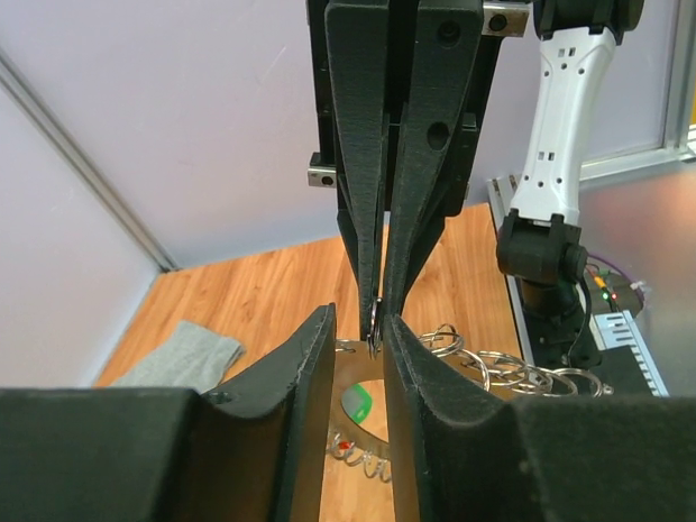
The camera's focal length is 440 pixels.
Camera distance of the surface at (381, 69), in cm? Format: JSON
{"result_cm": 14.9}
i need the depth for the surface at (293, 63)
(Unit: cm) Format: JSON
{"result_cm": 70.0}
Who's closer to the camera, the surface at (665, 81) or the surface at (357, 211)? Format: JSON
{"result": "surface at (357, 211)"}
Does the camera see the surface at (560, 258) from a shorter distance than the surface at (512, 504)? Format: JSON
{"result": false}
